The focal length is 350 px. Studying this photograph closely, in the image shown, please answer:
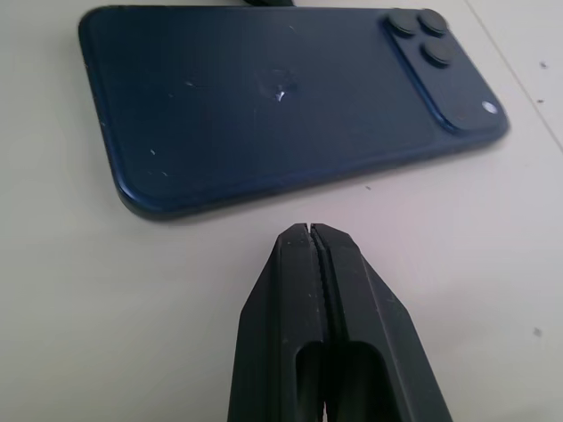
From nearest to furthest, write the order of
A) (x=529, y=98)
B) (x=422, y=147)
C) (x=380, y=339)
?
(x=380, y=339), (x=422, y=147), (x=529, y=98)

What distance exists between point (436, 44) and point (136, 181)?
0.146 meters

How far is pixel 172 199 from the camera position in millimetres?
96

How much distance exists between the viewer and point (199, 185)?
0.100 meters

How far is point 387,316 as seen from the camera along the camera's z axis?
6.2 centimetres

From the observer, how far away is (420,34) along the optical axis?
16.5 centimetres

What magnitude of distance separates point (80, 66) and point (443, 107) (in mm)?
138

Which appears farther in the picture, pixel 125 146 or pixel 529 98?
pixel 529 98

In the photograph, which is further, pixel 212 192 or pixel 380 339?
pixel 212 192

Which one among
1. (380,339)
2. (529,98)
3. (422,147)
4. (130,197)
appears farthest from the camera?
(529,98)

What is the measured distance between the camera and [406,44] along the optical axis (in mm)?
158

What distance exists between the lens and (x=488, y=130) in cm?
15.2

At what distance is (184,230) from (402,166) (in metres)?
0.085

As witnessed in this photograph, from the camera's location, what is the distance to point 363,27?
0.511 ft

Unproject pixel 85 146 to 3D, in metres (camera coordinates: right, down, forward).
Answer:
(-0.059, -0.019, 0.104)

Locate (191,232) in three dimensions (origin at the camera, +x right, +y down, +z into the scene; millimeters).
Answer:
(-26, 6, 101)

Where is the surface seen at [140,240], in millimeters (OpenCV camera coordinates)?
(-39, 8, 97)

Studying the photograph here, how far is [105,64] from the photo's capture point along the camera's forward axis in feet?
0.350

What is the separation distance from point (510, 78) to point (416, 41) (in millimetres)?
70

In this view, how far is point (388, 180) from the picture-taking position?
0.133 meters

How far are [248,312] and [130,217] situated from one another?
0.174ft

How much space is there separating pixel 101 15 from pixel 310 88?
2.91 inches

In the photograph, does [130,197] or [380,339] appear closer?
[380,339]
